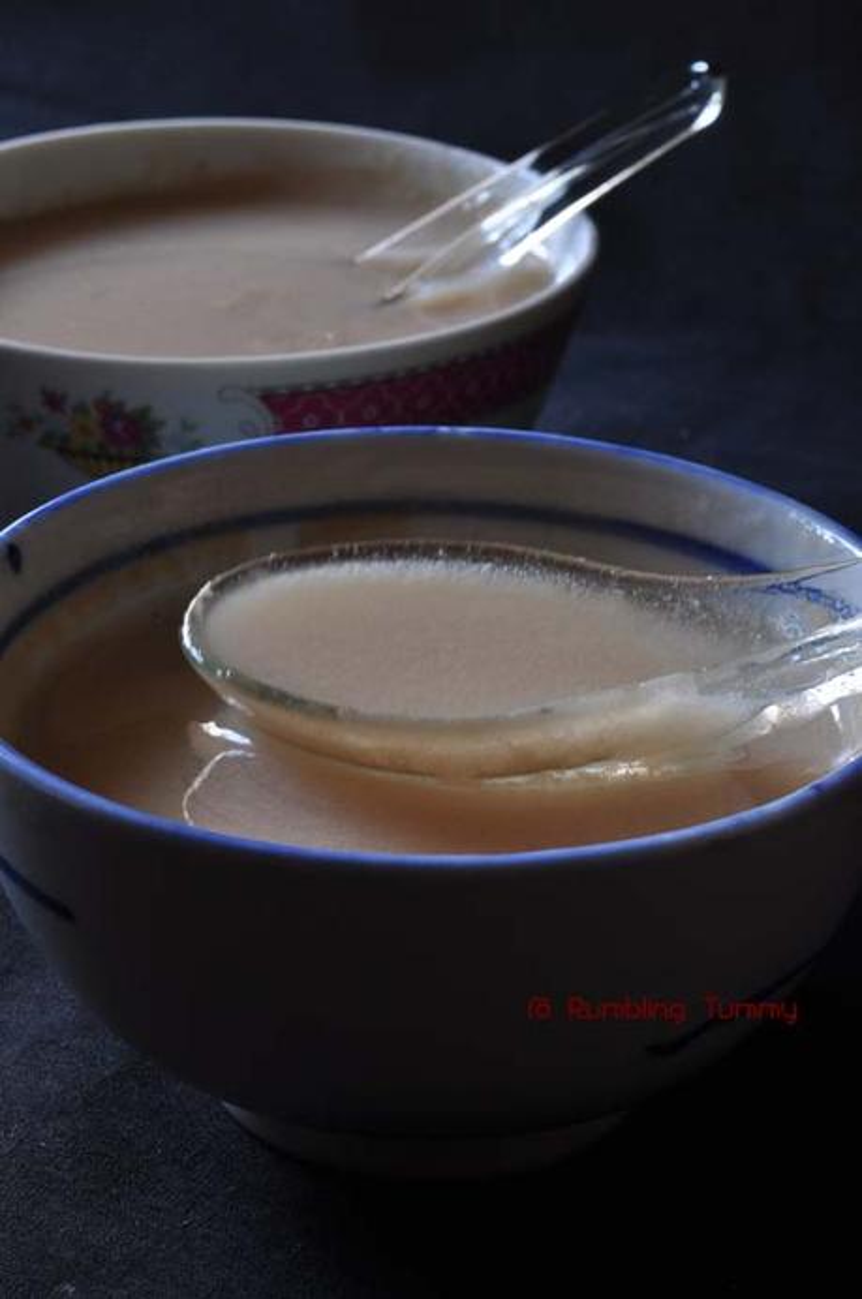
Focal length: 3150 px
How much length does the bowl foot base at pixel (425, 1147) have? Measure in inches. That's around 2 in.
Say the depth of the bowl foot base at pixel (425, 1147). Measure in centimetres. About 37 cm.
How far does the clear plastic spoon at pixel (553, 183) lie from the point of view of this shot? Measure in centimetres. Approximately 54 cm.
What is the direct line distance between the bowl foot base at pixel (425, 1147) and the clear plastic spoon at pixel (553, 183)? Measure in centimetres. Just about 22 cm.
